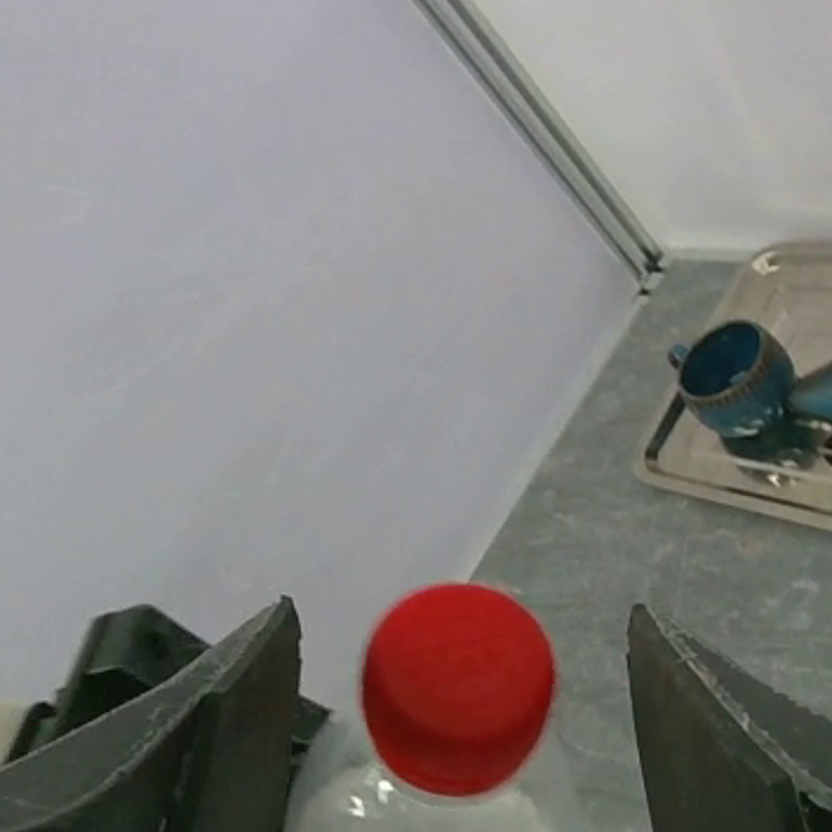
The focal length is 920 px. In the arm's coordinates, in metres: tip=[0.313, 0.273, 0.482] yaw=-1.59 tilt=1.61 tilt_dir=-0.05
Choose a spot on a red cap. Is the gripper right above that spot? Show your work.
Red cap: at (461, 678)
Where the gripper would land: (463, 626)
Offset right in the image ≈ -0.003 m
Offset up in the image ≈ -0.007 m
Image right, in the arm's axes = (cos(yaw), sin(yaw)) = (cos(-1.59), sin(-1.59)) = (-0.019, -1.000)
Image up, in the arm's axes = (-sin(yaw), cos(yaw)) = (1.000, -0.019)
Move = offset right · image right + offset up · image up = -0.003 · (-0.019, -1.000) + (-0.007) · (1.000, -0.019) = (-0.007, 0.003) m
Goal = tip + move = (0.313, 0.273) + (-0.007, 0.003) = (0.306, 0.276) m
Length of the move = √((-0.007)² + 0.003²) = 0.008 m
Lined up (within 0.02 m)? 0.008 < 0.02, so yes
